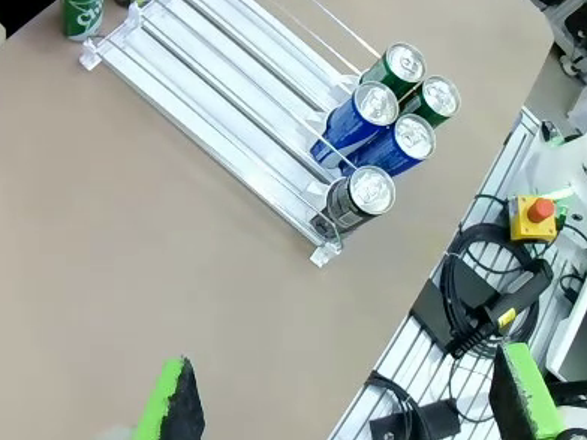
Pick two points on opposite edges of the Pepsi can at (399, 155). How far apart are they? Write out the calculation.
Actual size ≈ 4.6 cm
Opposite edges: (382, 133), (409, 168)
Size in pixels = √((409 - 382)² + (168 - 133)²) = 44 px
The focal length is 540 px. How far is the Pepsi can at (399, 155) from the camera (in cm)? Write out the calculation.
Depth = focal length · actual size / size in pixels = 540 · 4.6 / 44 = 56.5 cm
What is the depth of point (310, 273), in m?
0.630
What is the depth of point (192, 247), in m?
0.587
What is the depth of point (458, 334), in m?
0.830
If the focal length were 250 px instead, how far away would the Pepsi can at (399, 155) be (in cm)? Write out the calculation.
Depth = focal length · actual size / size in pixels = 250 · 4.6 / 44 = 26.1 cm
